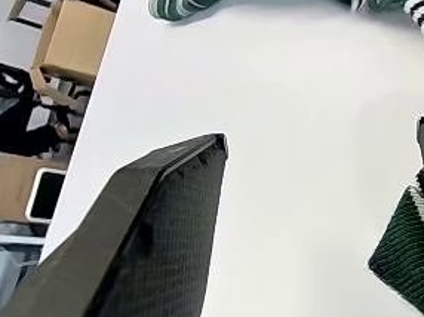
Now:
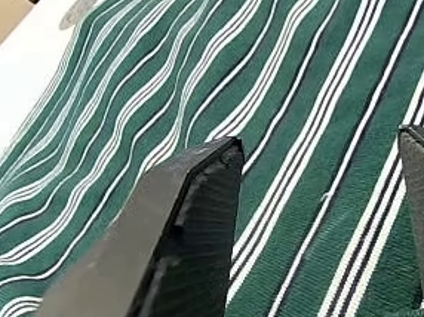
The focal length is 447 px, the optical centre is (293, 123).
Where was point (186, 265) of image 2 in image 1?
on the gripper
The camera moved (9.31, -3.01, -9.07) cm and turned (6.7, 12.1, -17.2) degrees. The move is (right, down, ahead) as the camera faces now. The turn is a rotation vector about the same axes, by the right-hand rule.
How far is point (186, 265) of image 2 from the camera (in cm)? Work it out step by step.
Same point in image 1: it moves with the camera, so can't triangulate
Depth by eye ≈ 6.5 cm
